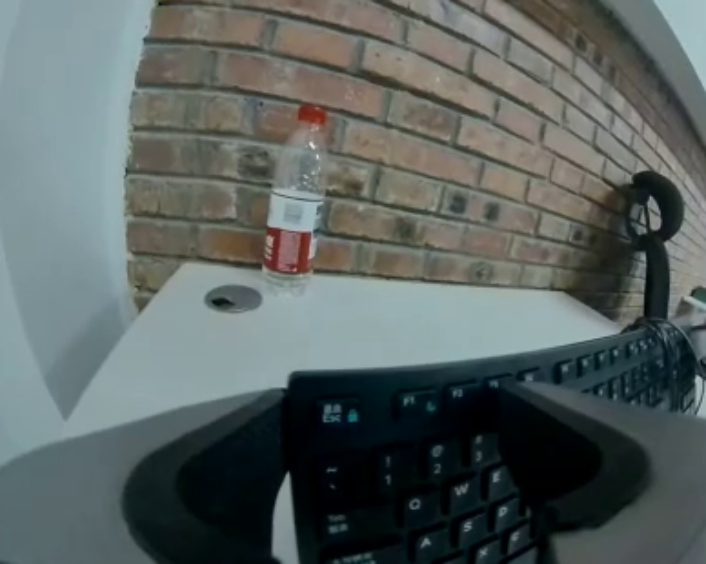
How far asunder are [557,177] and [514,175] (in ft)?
0.412

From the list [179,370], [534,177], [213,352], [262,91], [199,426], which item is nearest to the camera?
[199,426]

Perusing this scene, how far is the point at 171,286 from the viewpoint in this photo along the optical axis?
0.315 m

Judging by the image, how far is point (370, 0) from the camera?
10.75 inches

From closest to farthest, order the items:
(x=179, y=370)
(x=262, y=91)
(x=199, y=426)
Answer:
1. (x=199, y=426)
2. (x=179, y=370)
3. (x=262, y=91)

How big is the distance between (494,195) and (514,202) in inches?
2.09

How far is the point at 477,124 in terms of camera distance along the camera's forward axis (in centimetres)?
37.6

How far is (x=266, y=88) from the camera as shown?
0.307m

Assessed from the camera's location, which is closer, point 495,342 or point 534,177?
point 495,342

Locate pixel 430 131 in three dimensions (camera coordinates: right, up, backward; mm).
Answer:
(113, 227, -369)

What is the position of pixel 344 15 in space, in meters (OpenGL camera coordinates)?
(-0.023, 0.358, -0.279)

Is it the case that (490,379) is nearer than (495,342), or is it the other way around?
(490,379)

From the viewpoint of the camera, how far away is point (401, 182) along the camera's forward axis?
0.395 m

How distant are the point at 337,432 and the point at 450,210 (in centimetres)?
41.1

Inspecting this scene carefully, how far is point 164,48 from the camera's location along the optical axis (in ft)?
0.840

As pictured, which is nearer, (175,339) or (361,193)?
(175,339)

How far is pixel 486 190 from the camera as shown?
0.427m

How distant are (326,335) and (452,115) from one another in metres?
0.368

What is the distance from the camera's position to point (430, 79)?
1.099 feet

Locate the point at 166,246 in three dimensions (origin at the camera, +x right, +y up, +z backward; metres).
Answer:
(-0.271, 0.047, -0.367)

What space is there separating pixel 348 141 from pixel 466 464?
14.92 inches

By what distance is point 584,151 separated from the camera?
0.433m

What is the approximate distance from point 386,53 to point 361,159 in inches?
6.25
